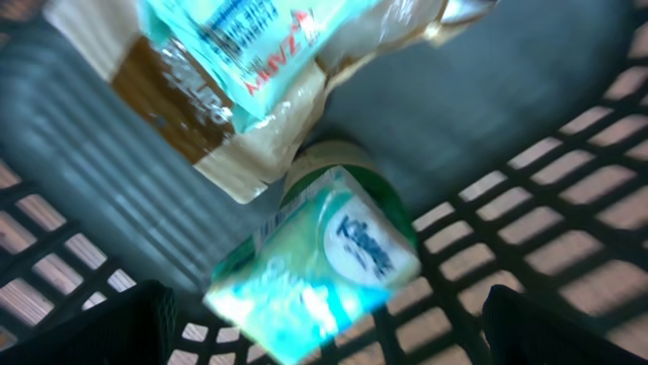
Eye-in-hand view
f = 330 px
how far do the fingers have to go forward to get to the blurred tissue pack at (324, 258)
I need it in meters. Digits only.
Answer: 0.025
